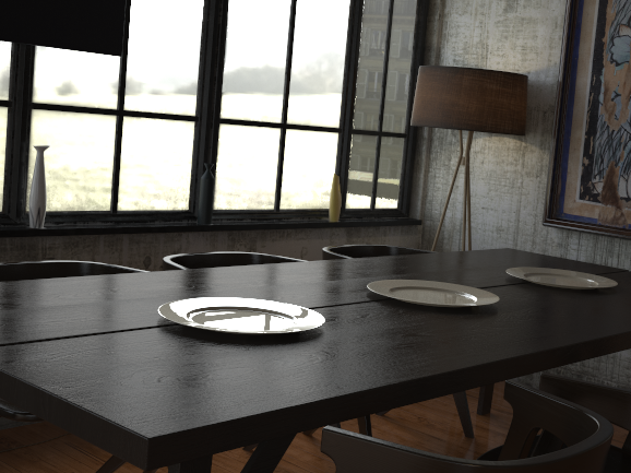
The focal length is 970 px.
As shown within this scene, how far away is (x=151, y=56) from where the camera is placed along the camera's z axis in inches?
210

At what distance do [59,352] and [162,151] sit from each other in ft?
9.83

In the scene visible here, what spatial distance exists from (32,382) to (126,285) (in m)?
1.29

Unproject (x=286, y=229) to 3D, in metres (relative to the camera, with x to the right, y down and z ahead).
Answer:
(-0.18, -0.04, 6.10)

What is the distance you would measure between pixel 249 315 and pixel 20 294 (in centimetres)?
76

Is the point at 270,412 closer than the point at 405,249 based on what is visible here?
Yes

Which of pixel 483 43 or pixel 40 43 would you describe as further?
pixel 483 43

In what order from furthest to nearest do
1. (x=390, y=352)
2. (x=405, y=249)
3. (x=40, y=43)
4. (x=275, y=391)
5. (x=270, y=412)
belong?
(x=405, y=249), (x=40, y=43), (x=390, y=352), (x=275, y=391), (x=270, y=412)

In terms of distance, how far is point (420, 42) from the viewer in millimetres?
6863

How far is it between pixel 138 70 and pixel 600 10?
286 cm

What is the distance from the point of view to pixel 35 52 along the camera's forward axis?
4868 millimetres

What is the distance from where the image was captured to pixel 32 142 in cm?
493

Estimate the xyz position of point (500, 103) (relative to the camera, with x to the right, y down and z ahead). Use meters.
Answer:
(1.14, -0.82, 5.89)

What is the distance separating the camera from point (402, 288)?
3.95 meters

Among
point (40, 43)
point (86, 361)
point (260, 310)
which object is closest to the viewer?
point (86, 361)

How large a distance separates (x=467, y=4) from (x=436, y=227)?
5.25ft

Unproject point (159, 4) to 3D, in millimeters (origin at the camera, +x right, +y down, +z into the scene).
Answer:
(-842, -1260, 5324)

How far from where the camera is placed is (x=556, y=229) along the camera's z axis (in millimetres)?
6268

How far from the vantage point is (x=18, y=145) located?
4.84 metres

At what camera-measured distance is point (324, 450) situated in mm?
2163

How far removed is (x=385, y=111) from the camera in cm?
675

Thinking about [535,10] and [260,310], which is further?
[535,10]

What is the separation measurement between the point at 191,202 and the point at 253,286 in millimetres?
2009
